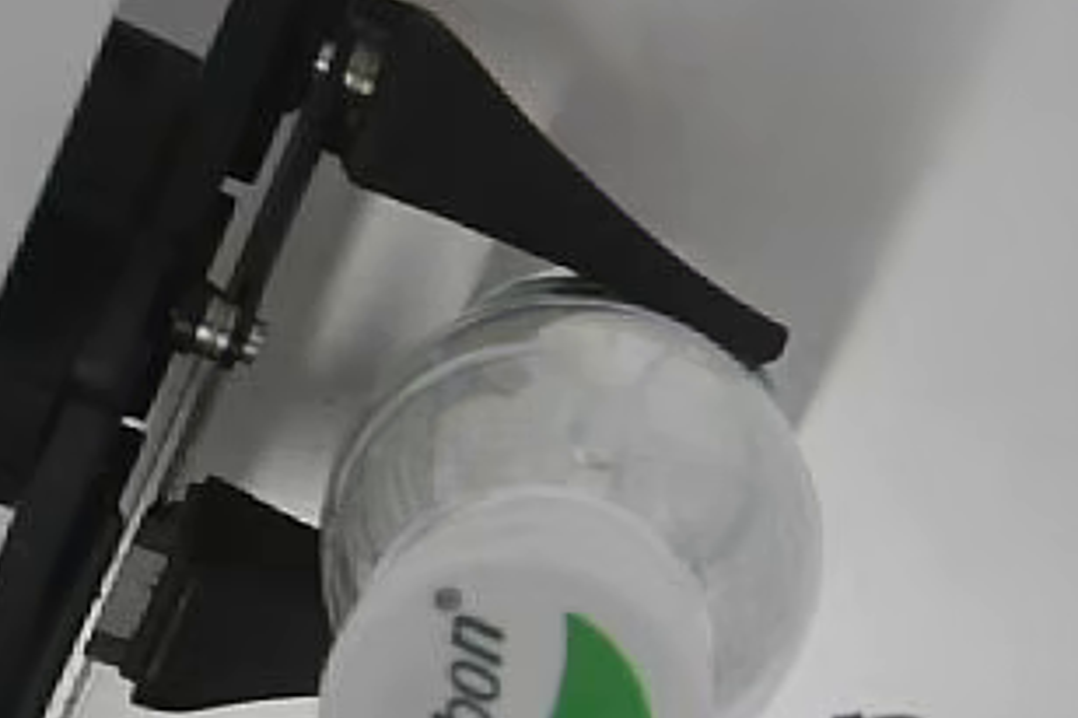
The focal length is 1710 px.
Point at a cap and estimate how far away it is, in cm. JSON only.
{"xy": [519, 663], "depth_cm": 12.8}
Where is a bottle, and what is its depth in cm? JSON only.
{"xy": [526, 558], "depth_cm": 12.7}
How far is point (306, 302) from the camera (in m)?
0.30
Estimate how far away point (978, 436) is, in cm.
29.7
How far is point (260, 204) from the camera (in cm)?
22.7
